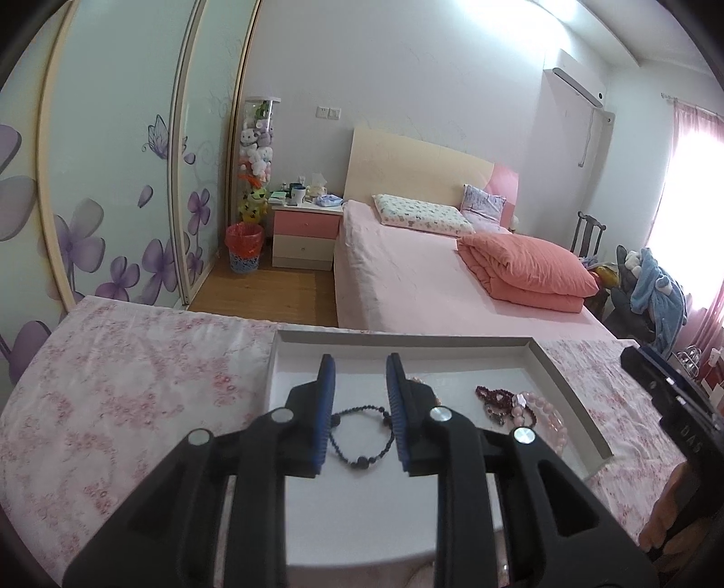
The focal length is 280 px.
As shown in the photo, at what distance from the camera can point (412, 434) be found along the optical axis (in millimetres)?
72

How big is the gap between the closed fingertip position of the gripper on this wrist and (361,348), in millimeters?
147

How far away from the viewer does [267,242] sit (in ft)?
6.168

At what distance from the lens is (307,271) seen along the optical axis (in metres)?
1.891

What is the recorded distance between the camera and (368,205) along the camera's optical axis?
6.312 feet

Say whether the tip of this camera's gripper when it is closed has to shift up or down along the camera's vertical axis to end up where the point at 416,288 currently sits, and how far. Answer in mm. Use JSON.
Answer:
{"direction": "up", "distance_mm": 62}

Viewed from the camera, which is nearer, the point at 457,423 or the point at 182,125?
the point at 457,423

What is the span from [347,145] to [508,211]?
144.0 centimetres

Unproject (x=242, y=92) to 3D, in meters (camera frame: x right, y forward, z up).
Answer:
(-0.839, 1.451, 1.434)

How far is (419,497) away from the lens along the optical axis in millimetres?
166

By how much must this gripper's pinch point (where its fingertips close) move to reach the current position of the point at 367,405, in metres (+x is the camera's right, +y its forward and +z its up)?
(0.006, 0.105, -0.064)

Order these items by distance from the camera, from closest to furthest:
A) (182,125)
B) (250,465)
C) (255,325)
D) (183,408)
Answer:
(250,465) < (183,408) < (255,325) < (182,125)

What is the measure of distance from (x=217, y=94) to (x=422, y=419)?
6.033 ft

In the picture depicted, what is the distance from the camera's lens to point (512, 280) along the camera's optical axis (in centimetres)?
104.7

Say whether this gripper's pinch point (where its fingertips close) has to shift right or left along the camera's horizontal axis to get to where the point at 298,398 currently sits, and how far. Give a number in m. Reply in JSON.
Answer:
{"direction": "left", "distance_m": 0.021}

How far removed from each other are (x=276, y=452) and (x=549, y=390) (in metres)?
0.338

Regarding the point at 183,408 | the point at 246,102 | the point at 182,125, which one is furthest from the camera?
the point at 246,102

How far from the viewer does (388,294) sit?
100.7 cm

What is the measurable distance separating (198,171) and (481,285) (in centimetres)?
159.5

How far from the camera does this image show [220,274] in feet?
5.480

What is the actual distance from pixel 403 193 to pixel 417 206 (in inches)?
8.81

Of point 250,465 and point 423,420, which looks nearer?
point 250,465

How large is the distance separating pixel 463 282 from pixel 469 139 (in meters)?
1.398

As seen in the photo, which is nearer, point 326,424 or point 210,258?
point 326,424

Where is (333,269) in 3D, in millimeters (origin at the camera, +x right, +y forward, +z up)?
(-187, 1891, 173)

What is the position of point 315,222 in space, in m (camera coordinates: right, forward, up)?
(-0.290, 1.721, 0.462)

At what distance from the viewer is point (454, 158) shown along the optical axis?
73.29 inches
